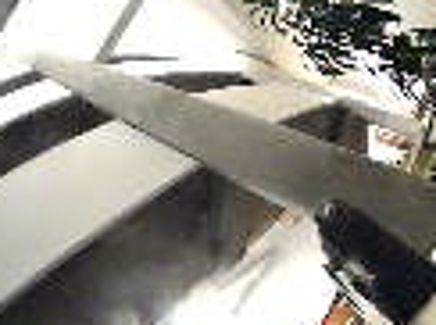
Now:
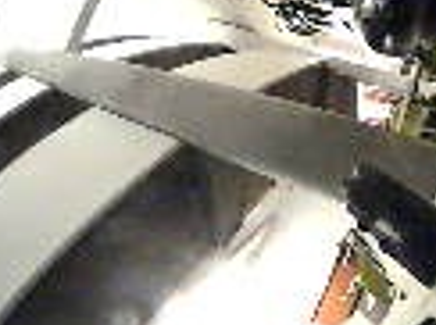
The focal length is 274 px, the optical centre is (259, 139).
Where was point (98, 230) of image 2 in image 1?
[104, 240]
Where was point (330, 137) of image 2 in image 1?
[343, 172]
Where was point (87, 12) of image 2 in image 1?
[119, 28]
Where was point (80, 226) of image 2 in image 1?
[86, 235]
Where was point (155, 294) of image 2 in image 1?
[152, 310]
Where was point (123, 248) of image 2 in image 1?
[128, 260]
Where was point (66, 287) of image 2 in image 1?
[68, 289]
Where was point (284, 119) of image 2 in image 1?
[299, 151]
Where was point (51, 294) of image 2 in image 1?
[53, 293]
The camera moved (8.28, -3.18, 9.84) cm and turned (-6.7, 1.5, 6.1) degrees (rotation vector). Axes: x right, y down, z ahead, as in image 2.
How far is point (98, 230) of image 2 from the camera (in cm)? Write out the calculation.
Same point in image 1: (104, 240)
Lens distortion: too large to triangulate
Estimated depth: about 169.6 cm
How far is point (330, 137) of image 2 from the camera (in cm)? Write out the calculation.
Same point in image 1: (343, 172)
Lens distortion: small
With the camera's turn undone = (343, 172) rotated by (6.7, -1.5, -6.1) degrees = (336, 131)
Disparity in x = 336 - 330 = 6 px, too small to triangulate
Estimated depth: about 178.9 cm
